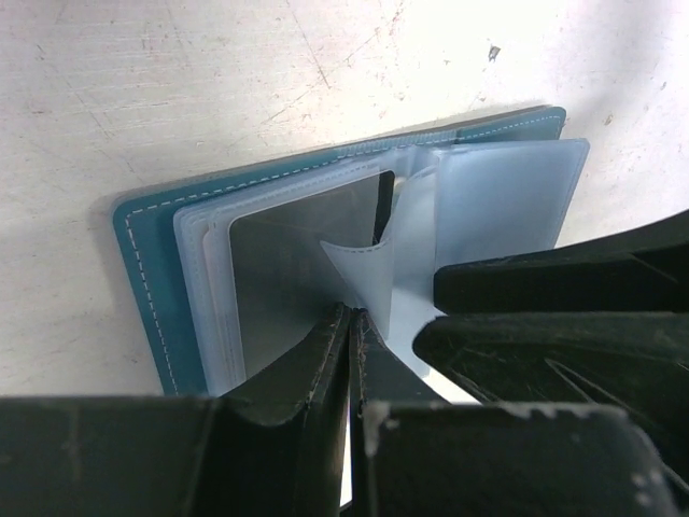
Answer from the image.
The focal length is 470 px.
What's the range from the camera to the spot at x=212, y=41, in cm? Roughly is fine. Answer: 10 cm.
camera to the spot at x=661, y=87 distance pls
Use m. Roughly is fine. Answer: 0.22 m.
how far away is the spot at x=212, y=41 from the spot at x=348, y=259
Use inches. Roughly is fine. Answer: 3 in.
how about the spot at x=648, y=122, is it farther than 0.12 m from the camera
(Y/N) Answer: Y.
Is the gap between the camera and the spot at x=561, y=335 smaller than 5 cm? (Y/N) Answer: N.
